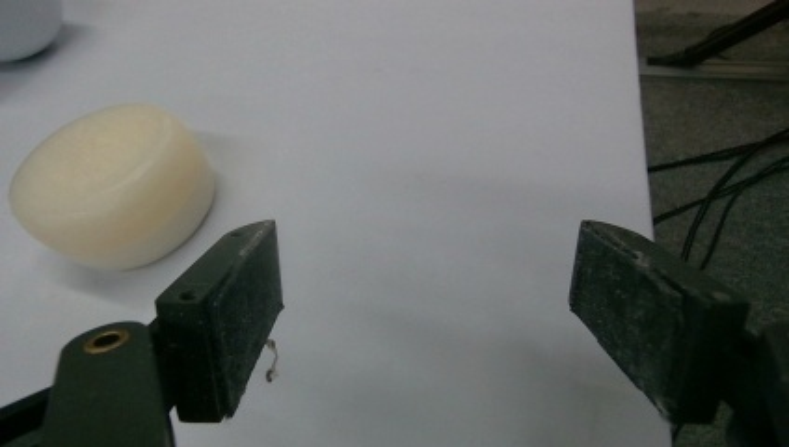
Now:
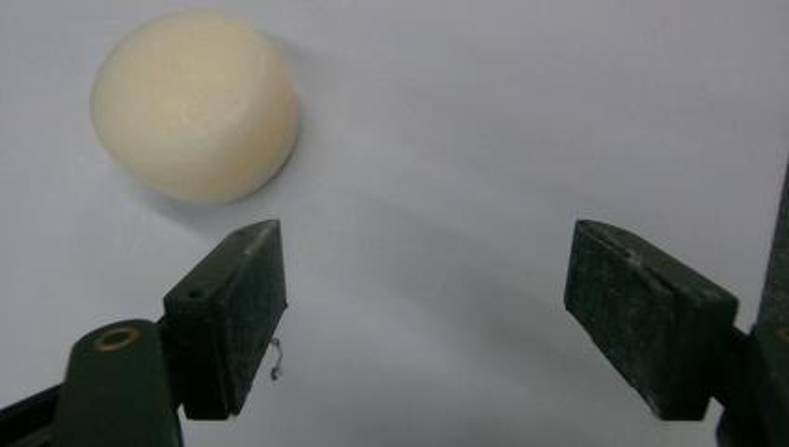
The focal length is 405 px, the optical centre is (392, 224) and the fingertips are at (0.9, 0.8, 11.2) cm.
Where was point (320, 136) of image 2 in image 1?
[236, 198]
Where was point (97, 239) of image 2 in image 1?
[8, 324]
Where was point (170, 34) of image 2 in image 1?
[92, 123]
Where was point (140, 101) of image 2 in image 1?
[55, 173]
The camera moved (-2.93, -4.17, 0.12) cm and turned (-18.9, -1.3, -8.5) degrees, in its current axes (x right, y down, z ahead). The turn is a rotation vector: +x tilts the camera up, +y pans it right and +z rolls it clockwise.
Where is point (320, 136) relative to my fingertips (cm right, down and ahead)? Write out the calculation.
In image 1: (236, 198)
Lens distortion: small
Corrected for the turn = (236, 198) rotated by (18.9, 1.3, 8.5) degrees = (249, 32)
Shift in y = 32 - 136 = -104 px
Pixels from centre = 32 - 224 = -192 px
Depth = (focal length × move down - pixels from centre × move ahead) / shift = (405 × (-4.17) - (-192) × 0.12) / (-104) = (-1688.85 - (-23.04)) / (-104) = -1665.81 / (-104) = 16.0 cm
Right of the camera = (x - centre x) × depth / focal length = (320 - 392) × 16.0 / 405 = -2.8 cm
Down from the camera = (y - centre y) × depth / focal length = (136 - 224) × 16.0 / 405 = -3.5 cm
From the fingertips = (right, down, depth) - fingertips = (-2.8, -3.5, 16.0) - (0.9, 0.8, 11.2) = (-3.7, -4.3, 4.8) cm
If I closed now, would that point be between the fingertips? no
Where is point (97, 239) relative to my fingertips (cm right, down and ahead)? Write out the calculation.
In image 1: (8, 324)
Lens distortion: small
Corrected for the turn = (8, 324) rotated by (18.9, 1.3, 8.5) degrees = (26, 133)
Shift in y = 133 - 239 = -106 px
Pixels from centre = 133 - 224 = -91 px
Depth = (focal length × move down - pixels from centre × move ahead) / shift = (405 × (-4.17) - (-91) × 0.12) / (-106) = (-1688.85 - (-10.92)) / (-106) = -1677.93 / (-106) = 15.8 cm
Right of the camera = (x - centre x) × depth / focal length = (97 - 392) × 15.8 / 405 = -11.5 cm
Down from the camera = (y - centre y) × depth / focal length = (239 - 224) × 15.8 / 405 = 0.6 cm
From the fingertips = (right, down, depth) - fingertips = (-11.5, 0.6, 15.8) - (0.9, 0.8, 11.2) = (-12.4, -0.2, 4.6) cm
If I closed now, would that point be between the fingertips? no
